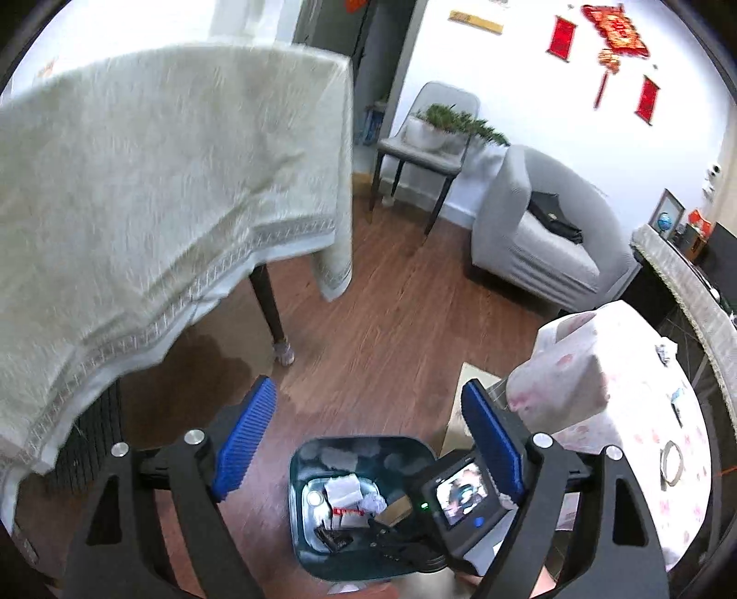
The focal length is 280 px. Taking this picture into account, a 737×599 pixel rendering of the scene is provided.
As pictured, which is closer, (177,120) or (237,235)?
(177,120)

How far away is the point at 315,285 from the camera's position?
100.3cm

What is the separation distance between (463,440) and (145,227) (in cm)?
80.5

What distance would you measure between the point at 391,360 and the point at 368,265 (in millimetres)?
456

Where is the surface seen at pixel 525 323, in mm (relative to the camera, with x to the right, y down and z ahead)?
(703, 78, 1112)

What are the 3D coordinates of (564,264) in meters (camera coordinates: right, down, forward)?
(0.826, -0.172, 0.965)

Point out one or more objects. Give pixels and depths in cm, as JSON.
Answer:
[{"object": "bin", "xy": [364, 447], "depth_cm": 42.2}, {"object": "cloth-draped table", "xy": [161, 184], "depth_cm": 16.6}]

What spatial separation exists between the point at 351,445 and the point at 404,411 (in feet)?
1.15

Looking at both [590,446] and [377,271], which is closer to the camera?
[590,446]

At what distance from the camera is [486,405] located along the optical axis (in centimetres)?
9.7

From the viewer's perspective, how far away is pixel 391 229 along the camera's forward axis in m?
1.42

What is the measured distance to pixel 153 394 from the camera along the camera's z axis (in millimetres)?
575

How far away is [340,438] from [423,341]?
1.969 ft

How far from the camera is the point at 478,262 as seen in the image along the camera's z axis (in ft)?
3.79

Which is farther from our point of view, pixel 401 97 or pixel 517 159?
pixel 401 97

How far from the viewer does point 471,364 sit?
35.10 inches

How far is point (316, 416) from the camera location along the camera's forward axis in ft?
2.20

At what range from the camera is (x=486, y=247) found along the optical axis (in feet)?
3.60
